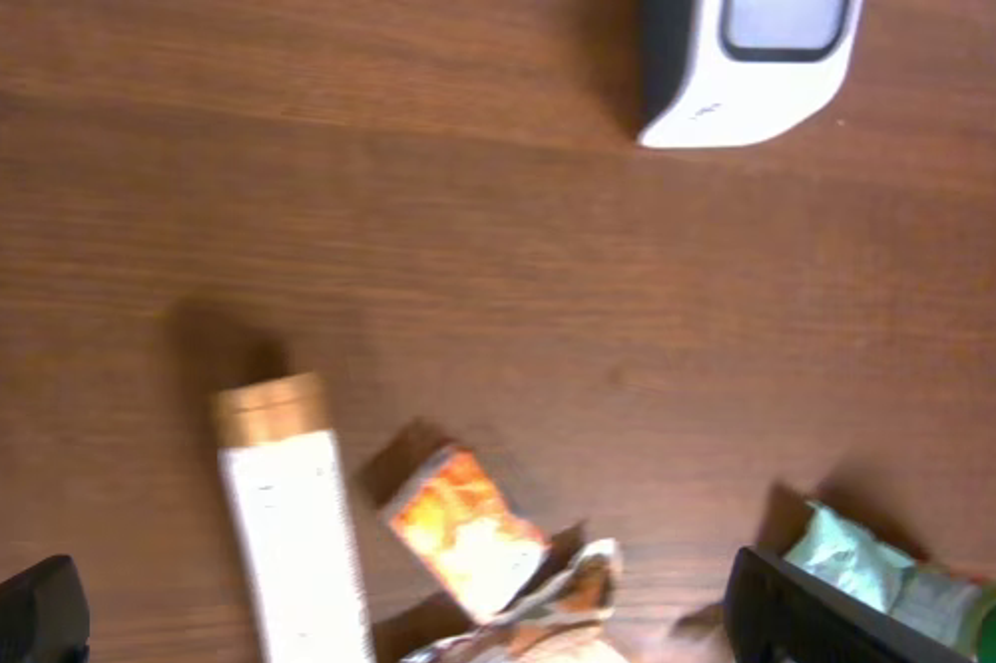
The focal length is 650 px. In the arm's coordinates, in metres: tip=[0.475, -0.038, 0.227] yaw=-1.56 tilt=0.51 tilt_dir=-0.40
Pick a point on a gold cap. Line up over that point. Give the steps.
Gold cap: pixel (269, 411)
Going straight down, the gripper lands at: (310, 440)
Offset right in the image ≈ -0.018 m
Offset up in the image ≈ 0.013 m
Image right, in the arm's axes = (cos(yaw), sin(yaw)) = (cos(-1.56), sin(-1.56)) = (0.011, -1.000)
Image up, in the arm's axes = (-sin(yaw), cos(yaw)) = (1.000, 0.011)
Move = offset right × image right + offset up × image up = -0.018 × (0.011, -1.000) + 0.013 × (1.000, 0.011) = (0.013, 0.018) m
Target = tip + move = (0.475, -0.038) + (0.013, 0.018) = (0.488, -0.020) m
Distance to move = √(0.013² + 0.018²) = 0.022 m
Lined up already (within 0.02 m)? 0.022 ≥ 0.02, so no
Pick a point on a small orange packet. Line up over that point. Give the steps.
Small orange packet: pixel (477, 544)
Going straight down, the gripper lands at: (310, 440)
Offset right in the image ≈ 0.082 m
Offset up in the image ≈ -0.054 m
Image right, in the arm's axes = (cos(yaw), sin(yaw)) = (cos(-1.56), sin(-1.56)) = (0.011, -1.000)
Image up, in the arm's axes = (-sin(yaw), cos(yaw)) = (1.000, 0.011)
Move = offset right × image right + offset up × image up = 0.082 × (0.011, -1.000) + (-0.054) × (1.000, 0.011) = (-0.053, -0.083) m
Target = tip + move = (0.475, -0.038) + (-0.053, -0.083) = (0.422, -0.121) m
Distance to move = √((-0.053)² + (-0.083)²) = 0.098 m
Lined up already (within 0.02 m)? 0.098 ≥ 0.02, so no
